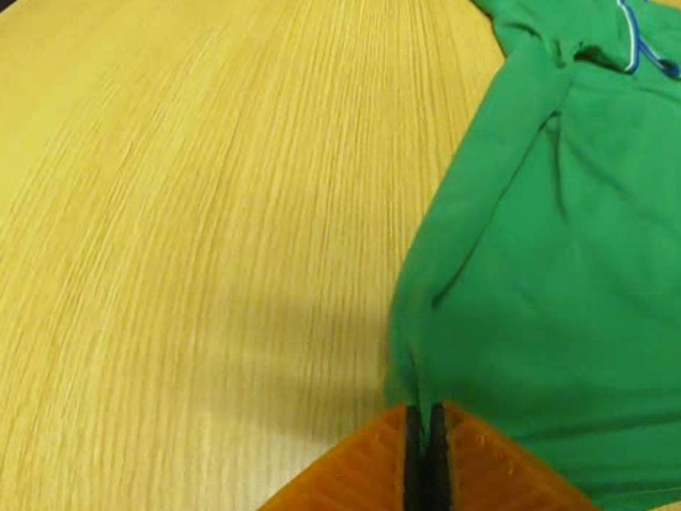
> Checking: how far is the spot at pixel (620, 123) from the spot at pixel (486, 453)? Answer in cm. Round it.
23 cm.
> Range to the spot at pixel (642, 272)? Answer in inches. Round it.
7 in.
